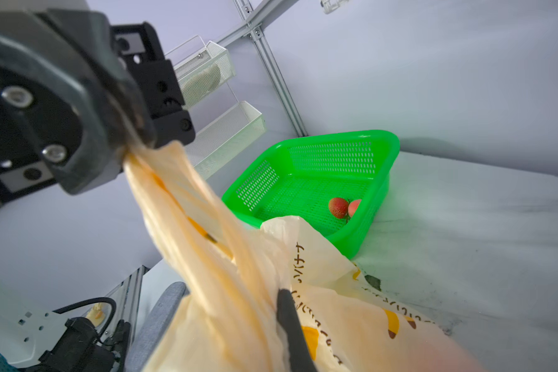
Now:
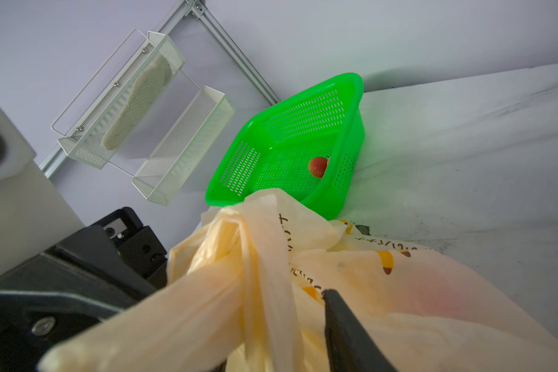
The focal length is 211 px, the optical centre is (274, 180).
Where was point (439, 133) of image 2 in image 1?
[462, 210]
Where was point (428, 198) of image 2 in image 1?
[444, 269]
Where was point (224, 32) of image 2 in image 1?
[273, 59]
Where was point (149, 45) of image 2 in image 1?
[205, 52]
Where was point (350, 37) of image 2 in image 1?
[392, 99]
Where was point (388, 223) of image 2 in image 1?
[400, 282]
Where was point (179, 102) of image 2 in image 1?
[216, 108]
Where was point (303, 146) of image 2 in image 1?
[324, 182]
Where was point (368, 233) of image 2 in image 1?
[378, 286]
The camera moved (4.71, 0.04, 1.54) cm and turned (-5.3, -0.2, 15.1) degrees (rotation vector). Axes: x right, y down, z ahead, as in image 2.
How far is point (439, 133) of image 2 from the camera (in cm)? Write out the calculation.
In image 1: (462, 210)
Lens distortion: small
Without the rotation = (462, 210) rotated by (5.3, 0.2, -15.1) degrees = (462, 140)
Shift in x = 462 − 439 = 23 px
Pixels from centre = 462 − 274 = 188 px
Depth = (focal length × move right − pixels from centre × move ahead) / shift = (211 × 4.71 − 188 × 1.54) / 23 = (993.81 − 289.52) / 23 = 704.29 / 23 = 30.6 cm
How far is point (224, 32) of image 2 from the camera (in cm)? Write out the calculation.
In image 1: (273, 59)
Lens distortion: small, but non-square pixels can throw off triangulation
Depth by eye ≈ 65.2 cm
